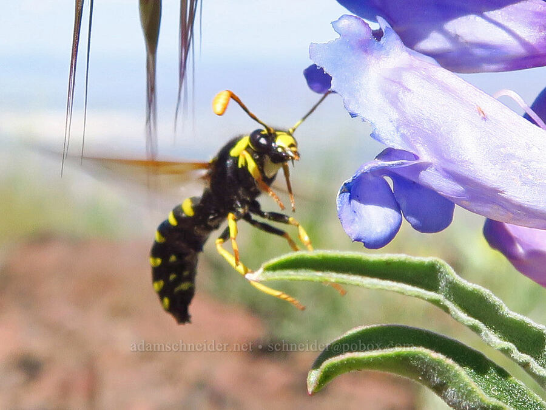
Prompt: Quick check: how far is the pollen wasp seen at (222, 205) from the point at (258, 168)?
Response: Straight line: 4 millimeters.

Prompt: does the pollen wasp seen at (222, 205) exceed 30 millimeters in distance from the camera
(Y/N)
Response: Y.

Prompt: Please report the distance between the lens and the point at (414, 84).
Response: 40 millimeters.

Prompt: How far back from the lens is the point at (532, 198)?
Response: It's roughly 39 millimeters from the lens.

Prompt: What distance is the point at (258, 168) from the camera at?
Response: 54 millimeters.

Prompt: is the camera less than 26 millimeters away from the point at (455, 194)
(Y/N)
Response: N.

Prompt: How far is the point at (455, 194) from the point at (532, 198)?
Response: 3 millimeters

